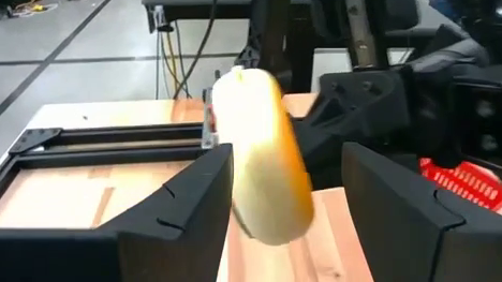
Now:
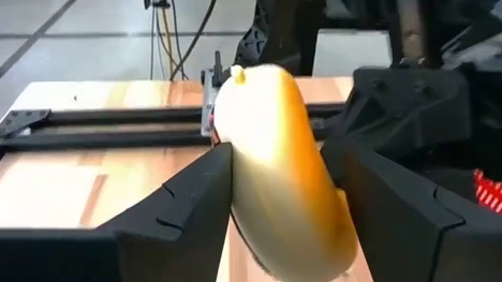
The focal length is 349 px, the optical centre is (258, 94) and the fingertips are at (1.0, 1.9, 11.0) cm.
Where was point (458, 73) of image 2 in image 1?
[397, 73]
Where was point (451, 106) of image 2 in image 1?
[391, 100]
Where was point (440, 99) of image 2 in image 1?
[382, 94]
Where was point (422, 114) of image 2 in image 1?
[368, 107]
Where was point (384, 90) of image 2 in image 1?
[342, 91]
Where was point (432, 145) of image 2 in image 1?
[385, 137]
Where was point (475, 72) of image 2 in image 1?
[413, 72]
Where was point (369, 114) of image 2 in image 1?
[330, 111]
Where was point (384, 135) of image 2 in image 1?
[340, 127]
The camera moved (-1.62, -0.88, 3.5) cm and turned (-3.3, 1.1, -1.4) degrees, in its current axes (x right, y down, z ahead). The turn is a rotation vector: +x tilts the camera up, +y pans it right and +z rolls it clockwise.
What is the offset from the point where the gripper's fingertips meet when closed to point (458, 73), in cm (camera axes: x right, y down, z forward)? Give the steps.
Same point in image 1: (397, 73)
Lens distortion: small
Without the rotation = (397, 73) rotated by (3.3, -1.1, 1.4) degrees = (391, 56)
Shift in x = 391 - 458 = -67 px
Pixels from centre = 391 - 258 = 133 px
Depth = (focal length * move right - pixels from centre * move ahead) / shift = (349 * (-1.62) - 133 * 3.5) / (-67) = (-565.38 - 465.5) / (-67) = -1030.88 / (-67) = 15.4 cm
Right of the camera = (x - centre x) * depth / focal length = (458 - 258) * 15.4 / 349 = 8.8 cm
Down from the camera = (y - centre y) * depth / focal length = (73 - 94) * 15.4 / 349 = -0.9 cm
From the fingertips = (right, down, depth) - fingertips = (8.8, -0.9, 15.4) - (1.0, 1.9, 11.0) = (7.8, -2.8, 4.4) cm
Is that point where the fingertips would close? no
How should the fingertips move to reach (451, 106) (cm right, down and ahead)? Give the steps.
Same point in image 1: (391, 100)
Lens distortion: small
Without the rotation = (391, 100) rotated by (3.3, -1.1, 1.4) degrees = (383, 83)
Shift in x = 383 - 451 = -68 px
Pixels from centre = 383 - 258 = 125 px
Depth = (focal length * move right - pixels from centre * move ahead) / shift = (349 * (-1.62) - 125 * 3.5) / (-68) = (-565.38 - 437.5) / (-68) = -1002.88 / (-68) = 14.7 cm
Right of the camera = (x - centre x) * depth / focal length = (451 - 258) * 14.7 / 349 = 8.1 cm
Down from the camera = (y - centre y) * depth / focal length = (106 - 94) * 14.7 / 349 = 0.5 cm
From the fingertips = (right, down, depth) - fingertips = (8.1, 0.5, 14.7) - (1.0, 1.9, 11.0) = (7.1, -1.4, 3.7) cm
Is that point where the fingertips would close? no
